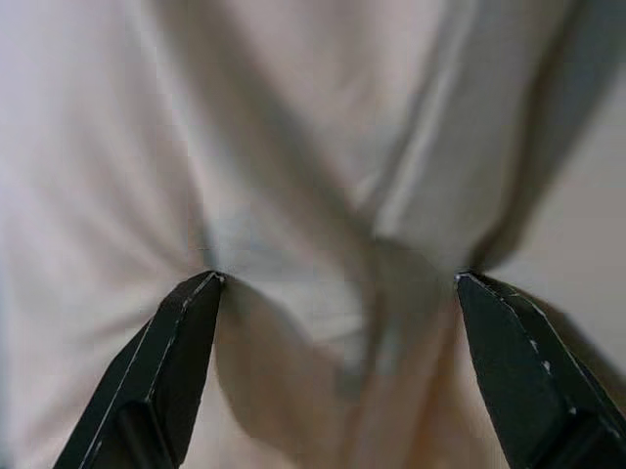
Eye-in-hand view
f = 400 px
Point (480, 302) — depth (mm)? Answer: 94
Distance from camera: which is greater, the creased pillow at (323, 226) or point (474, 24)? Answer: creased pillow at (323, 226)
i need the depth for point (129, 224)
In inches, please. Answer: 3.9
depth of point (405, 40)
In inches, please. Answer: 2.9
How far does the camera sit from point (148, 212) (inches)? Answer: 3.8
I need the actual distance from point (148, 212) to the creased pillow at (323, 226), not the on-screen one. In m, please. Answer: 0.042
